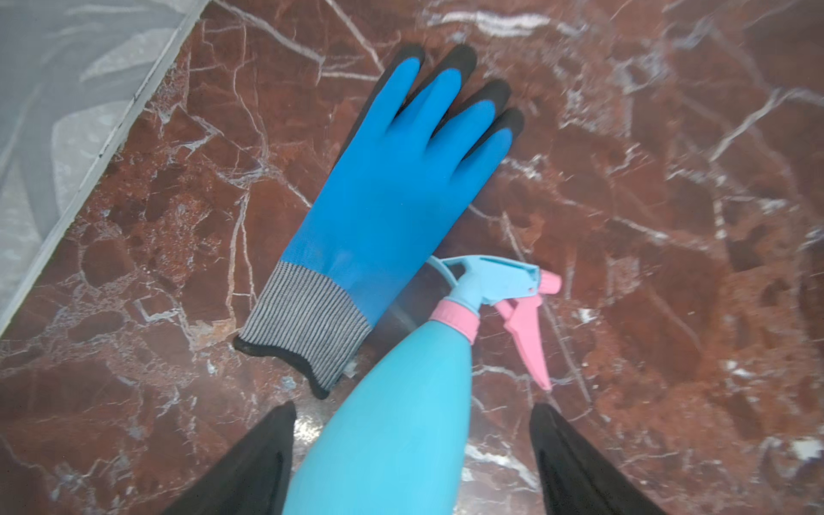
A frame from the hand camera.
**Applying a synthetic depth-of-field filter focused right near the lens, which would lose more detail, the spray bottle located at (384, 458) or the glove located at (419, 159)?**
the glove

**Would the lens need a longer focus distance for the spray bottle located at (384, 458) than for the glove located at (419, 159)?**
no

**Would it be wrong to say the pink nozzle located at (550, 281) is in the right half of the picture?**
no

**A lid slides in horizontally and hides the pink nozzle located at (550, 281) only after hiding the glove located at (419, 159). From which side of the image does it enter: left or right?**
left

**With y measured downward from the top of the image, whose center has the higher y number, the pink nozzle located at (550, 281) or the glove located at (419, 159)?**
the pink nozzle

